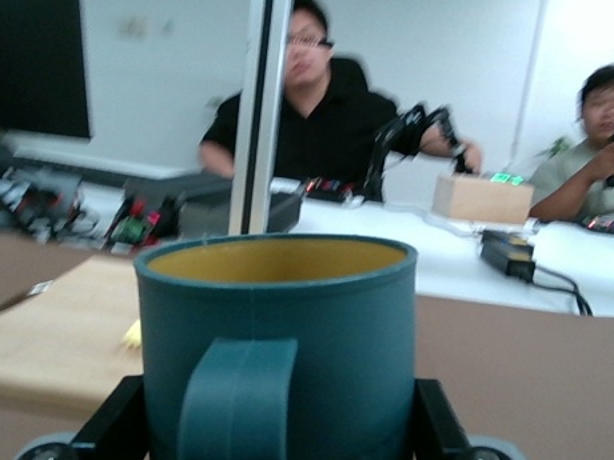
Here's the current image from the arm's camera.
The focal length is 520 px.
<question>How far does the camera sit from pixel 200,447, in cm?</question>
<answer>Around 9.5 centimetres</answer>
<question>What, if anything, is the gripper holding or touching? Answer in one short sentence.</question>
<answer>The gripper is holding a teal mug with a yellow inside.</answer>
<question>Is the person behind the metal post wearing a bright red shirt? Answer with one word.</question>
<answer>No</answer>
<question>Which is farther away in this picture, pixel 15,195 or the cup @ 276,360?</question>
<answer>Pixel 15,195</answer>
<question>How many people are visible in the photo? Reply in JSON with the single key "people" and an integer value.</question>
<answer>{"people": 2}</answer>
